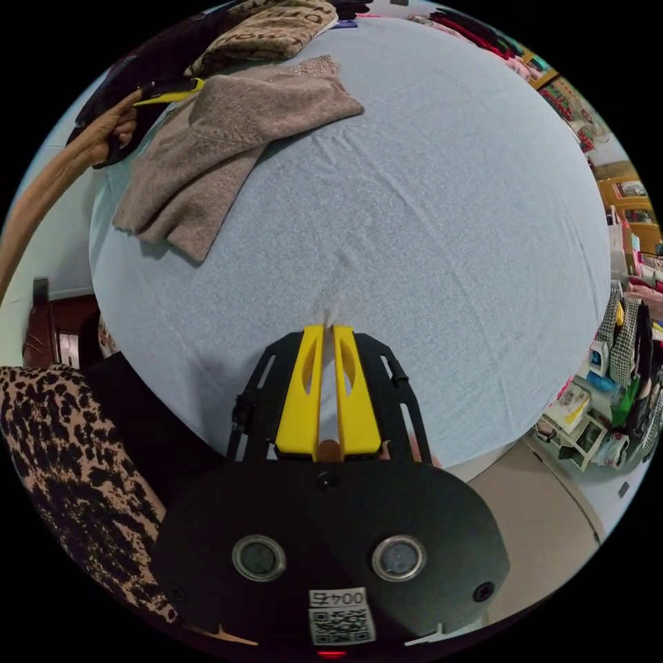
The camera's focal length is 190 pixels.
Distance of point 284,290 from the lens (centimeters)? I'd estimate 16.4cm.
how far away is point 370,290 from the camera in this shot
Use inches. Roughly 6.3in from the viewpoint.
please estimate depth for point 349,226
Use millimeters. I'd say 147mm.
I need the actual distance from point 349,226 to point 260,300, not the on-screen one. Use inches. 4.0in
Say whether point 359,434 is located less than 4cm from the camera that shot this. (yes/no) no
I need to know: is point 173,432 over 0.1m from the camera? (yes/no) yes
